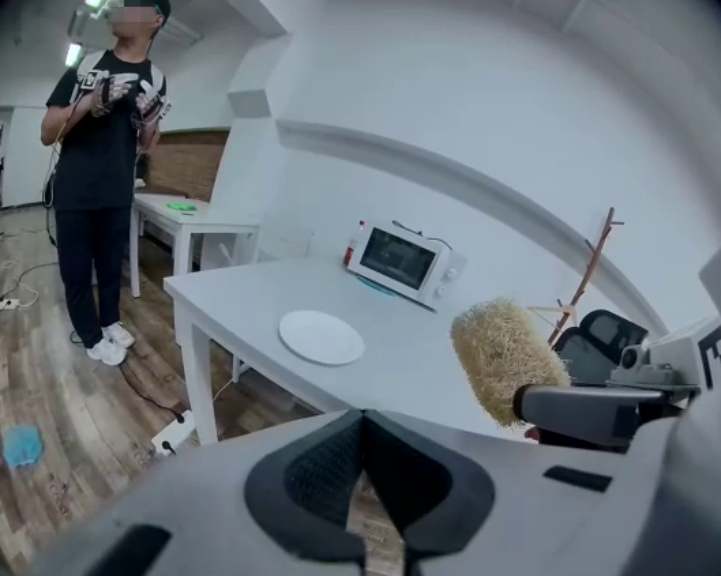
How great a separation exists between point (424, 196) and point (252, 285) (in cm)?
109.2

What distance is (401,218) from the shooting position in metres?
1.213

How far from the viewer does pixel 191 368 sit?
38.1 centimetres

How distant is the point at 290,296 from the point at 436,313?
1.929ft

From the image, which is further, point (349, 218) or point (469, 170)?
point (349, 218)

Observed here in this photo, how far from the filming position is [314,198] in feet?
4.369

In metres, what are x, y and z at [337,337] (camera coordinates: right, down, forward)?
(-0.042, 0.088, 0.362)

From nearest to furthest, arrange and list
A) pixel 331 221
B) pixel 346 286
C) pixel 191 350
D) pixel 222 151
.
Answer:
pixel 191 350 < pixel 346 286 < pixel 331 221 < pixel 222 151

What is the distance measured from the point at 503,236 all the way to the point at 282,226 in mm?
1275

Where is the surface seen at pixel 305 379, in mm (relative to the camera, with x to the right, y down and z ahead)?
(-73, 120, 249)

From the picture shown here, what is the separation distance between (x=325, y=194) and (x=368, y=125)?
0.498 metres

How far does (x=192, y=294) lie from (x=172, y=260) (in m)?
2.351

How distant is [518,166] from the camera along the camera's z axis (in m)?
0.877

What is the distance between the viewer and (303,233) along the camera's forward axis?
3.535ft

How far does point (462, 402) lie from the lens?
0.310 m

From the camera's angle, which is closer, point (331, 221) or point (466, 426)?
point (466, 426)

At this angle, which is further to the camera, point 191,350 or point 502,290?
point 502,290

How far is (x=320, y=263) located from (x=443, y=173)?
91.4 centimetres

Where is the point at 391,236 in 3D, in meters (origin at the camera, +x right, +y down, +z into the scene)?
(0.121, -0.203, 0.790)

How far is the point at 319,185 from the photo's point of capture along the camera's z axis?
131.0 centimetres

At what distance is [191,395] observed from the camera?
16.63 inches

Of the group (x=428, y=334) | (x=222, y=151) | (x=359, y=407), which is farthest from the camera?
(x=222, y=151)

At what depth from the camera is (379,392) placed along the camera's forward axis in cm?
27.2
